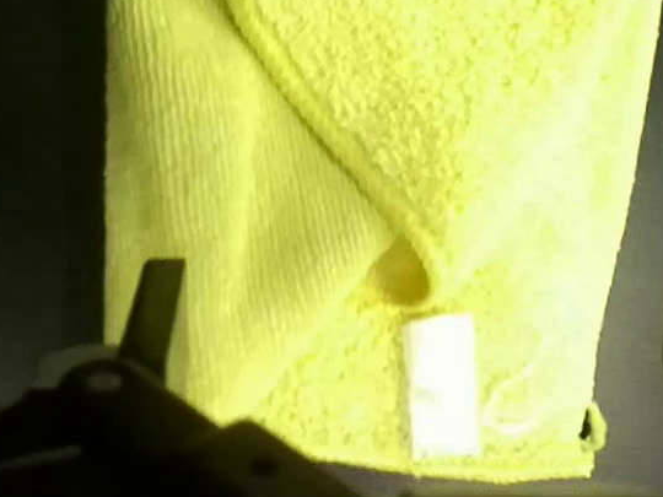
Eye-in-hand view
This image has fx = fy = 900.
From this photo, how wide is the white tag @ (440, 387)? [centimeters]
1.9 centimeters
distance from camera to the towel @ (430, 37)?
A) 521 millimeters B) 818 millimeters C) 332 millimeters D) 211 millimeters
D
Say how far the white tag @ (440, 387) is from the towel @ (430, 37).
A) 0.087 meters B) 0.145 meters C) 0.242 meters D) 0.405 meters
A
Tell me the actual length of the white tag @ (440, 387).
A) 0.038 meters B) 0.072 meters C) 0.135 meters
A
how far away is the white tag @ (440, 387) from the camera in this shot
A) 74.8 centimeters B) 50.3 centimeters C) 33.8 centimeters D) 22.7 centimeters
D
